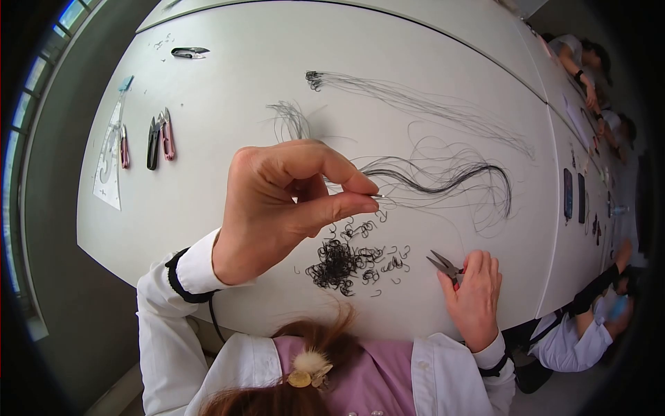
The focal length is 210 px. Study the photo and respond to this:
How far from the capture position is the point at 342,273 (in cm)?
26.2

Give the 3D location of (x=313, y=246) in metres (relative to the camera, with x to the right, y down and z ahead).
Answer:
(-0.019, 0.052, 0.261)

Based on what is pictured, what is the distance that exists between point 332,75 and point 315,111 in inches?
2.64

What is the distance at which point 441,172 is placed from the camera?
10.87 inches

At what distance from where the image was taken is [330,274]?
260mm

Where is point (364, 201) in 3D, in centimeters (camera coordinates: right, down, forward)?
(2.1, -0.2, 12.7)

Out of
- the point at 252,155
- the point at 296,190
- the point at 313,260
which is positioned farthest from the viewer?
the point at 313,260

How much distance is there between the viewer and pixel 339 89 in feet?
0.889

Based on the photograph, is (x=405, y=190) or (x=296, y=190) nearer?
(x=296, y=190)

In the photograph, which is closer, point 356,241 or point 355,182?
point 355,182

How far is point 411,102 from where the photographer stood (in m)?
0.279

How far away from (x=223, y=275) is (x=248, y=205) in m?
0.057

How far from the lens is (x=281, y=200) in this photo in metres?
0.117

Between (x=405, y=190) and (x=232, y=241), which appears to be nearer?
(x=232, y=241)

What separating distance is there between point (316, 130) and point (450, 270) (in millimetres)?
267

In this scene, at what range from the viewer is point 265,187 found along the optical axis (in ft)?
0.351

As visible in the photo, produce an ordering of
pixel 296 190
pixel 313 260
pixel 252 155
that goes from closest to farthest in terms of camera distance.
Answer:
pixel 252 155 → pixel 296 190 → pixel 313 260

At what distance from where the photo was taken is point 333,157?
4.45 inches

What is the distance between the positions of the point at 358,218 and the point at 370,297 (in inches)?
4.33

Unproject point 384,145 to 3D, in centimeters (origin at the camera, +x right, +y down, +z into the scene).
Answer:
(7.5, -8.0, 27.4)

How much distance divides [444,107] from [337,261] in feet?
0.956

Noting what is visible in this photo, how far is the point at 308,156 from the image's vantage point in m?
0.108

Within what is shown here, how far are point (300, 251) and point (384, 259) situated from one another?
0.110 m
